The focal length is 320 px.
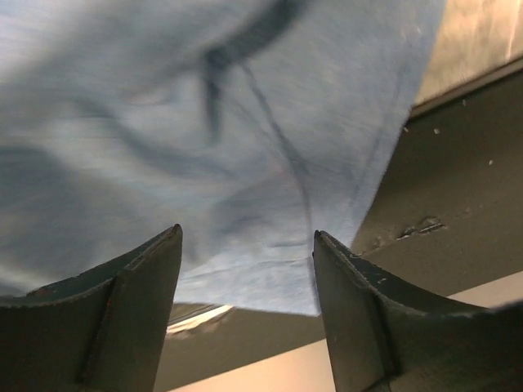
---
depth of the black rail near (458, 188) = 17.7 centimetres
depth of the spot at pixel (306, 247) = 19.8 centimetres
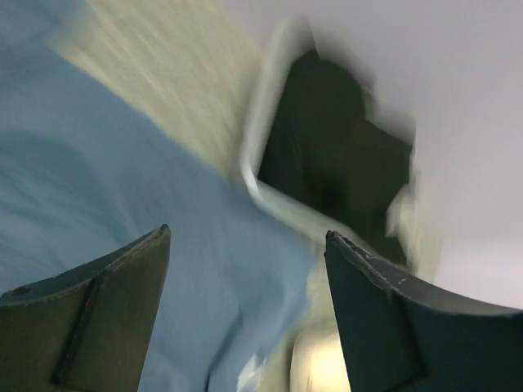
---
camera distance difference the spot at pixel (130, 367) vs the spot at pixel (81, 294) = 2.9 centimetres
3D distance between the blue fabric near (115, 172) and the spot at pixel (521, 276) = 100.1 centimetres
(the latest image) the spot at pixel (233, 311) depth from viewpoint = 50.0 centimetres
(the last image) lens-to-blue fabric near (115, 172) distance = 38.9 centimetres
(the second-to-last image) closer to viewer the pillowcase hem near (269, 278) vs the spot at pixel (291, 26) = the spot at pixel (291, 26)
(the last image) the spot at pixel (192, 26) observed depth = 49.8 centimetres
